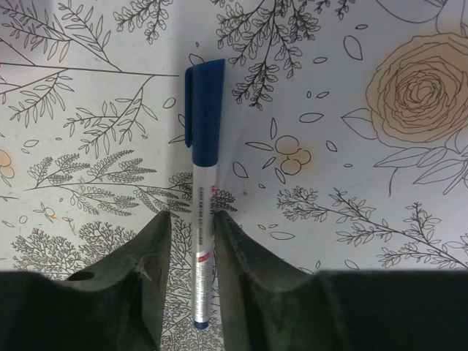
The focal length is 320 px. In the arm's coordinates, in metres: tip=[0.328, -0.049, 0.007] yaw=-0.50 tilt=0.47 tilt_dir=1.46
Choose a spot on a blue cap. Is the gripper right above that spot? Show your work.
Blue cap: pixel (205, 74)
Spot straight below the gripper: (192, 217)
Offset right in the image: about 0.006 m
Offset up in the image: about 0.065 m
Image right, in the arm's axes = (cos(yaw), sin(yaw)) = (cos(-0.50), sin(-0.50)) = (0.878, -0.479)
Image up, in the arm's axes = (-sin(yaw), cos(yaw)) = (0.479, 0.878)
Move = offset right * image right + offset up * image up = 0.006 * (0.878, -0.479) + 0.065 * (0.479, 0.878) = (0.036, 0.054) m
New position = tip + move = (0.328, -0.049) + (0.036, 0.054) = (0.364, 0.005) m
Length of the move = sqrt(0.036^2 + 0.054^2) = 0.065 m
Lined up (within 0.02 m)? 0.065 >= 0.02, so no
